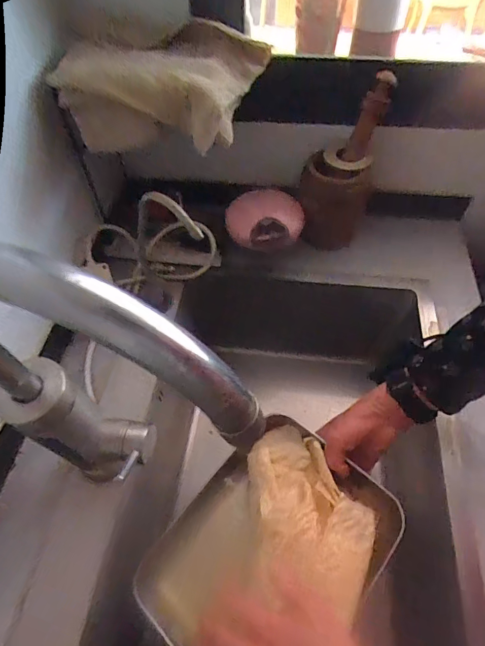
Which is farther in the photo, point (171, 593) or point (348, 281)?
point (348, 281)

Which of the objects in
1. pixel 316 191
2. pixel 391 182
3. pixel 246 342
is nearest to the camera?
pixel 316 191

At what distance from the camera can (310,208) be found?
25.16 inches

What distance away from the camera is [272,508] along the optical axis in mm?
429

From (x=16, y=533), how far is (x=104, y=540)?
9.4cm

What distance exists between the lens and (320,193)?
0.598 metres

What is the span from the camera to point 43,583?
415 mm

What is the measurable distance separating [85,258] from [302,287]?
1.105 ft

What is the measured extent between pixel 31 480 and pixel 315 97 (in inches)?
24.81

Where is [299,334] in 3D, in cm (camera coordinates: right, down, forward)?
(10.9, 2.2, 74.0)

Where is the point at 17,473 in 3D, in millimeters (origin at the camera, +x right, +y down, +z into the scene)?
(-261, 175, 452)

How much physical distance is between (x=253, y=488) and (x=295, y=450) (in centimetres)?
7.0

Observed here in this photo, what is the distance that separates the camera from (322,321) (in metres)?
0.700

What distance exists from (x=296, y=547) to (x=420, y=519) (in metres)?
0.208

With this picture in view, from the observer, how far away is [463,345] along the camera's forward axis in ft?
1.280

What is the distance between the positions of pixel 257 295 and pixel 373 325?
0.207 meters

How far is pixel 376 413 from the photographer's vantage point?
442 millimetres

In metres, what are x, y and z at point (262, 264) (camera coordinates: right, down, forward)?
(0.032, -0.096, 0.639)

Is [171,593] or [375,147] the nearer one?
[171,593]

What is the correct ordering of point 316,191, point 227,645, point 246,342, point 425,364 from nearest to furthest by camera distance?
point 227,645
point 425,364
point 316,191
point 246,342

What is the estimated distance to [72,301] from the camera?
136 millimetres

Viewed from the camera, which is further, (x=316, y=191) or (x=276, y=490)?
(x=316, y=191)

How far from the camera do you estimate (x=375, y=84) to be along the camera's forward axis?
527 mm
